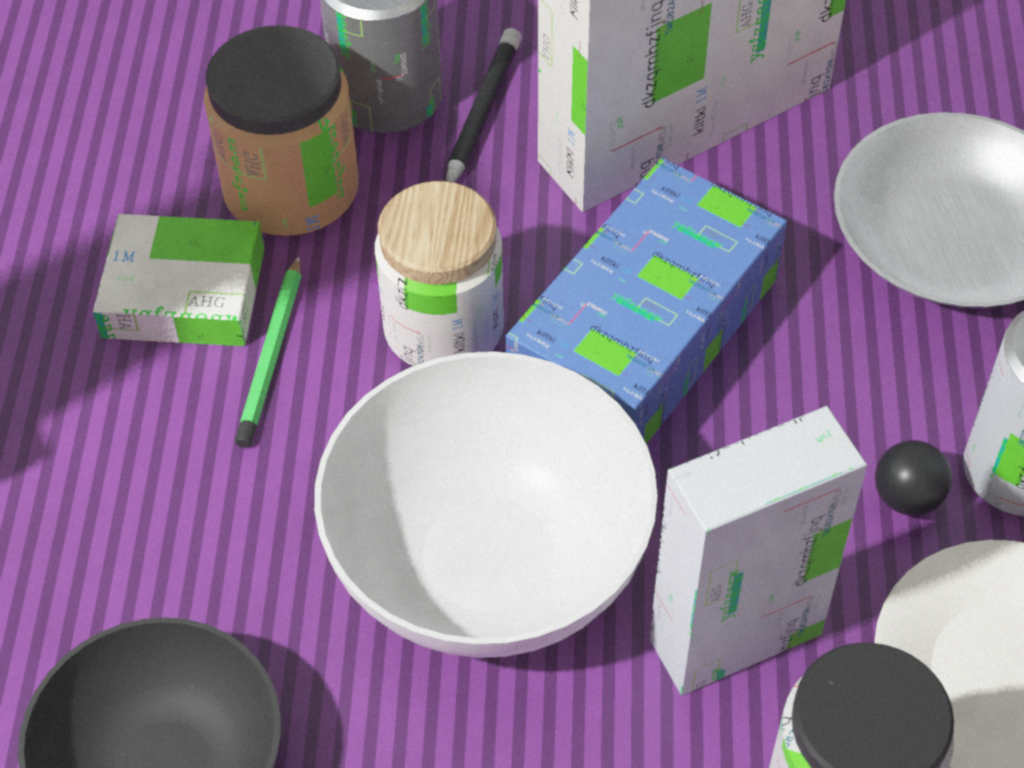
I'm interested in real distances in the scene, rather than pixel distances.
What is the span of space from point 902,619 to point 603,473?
0.182 meters

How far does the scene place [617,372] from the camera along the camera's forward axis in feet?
3.465

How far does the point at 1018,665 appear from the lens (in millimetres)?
1008

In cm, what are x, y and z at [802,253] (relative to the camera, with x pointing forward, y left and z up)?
(117.8, -18.3, 8.2)

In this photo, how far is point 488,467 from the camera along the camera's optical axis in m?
1.077

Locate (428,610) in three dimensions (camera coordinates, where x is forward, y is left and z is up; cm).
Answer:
(102.7, 4.6, -12.4)

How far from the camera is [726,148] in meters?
1.230

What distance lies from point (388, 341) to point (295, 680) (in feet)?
0.738

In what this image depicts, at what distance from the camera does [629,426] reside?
1.019 meters

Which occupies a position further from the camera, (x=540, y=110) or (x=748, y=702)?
(x=540, y=110)

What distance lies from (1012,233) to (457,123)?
0.367 metres

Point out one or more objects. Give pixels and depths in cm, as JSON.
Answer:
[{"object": "box", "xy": [180, 280], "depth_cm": 113.5}, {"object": "ball", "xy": [913, 477], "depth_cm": 103.6}]

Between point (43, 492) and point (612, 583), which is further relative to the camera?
point (43, 492)

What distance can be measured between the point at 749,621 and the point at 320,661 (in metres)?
0.235

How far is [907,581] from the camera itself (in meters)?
1.022

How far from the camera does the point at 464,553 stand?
105.1 centimetres

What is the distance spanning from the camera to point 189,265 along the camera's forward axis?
114.2 cm

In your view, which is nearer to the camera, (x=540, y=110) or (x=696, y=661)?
(x=696, y=661)
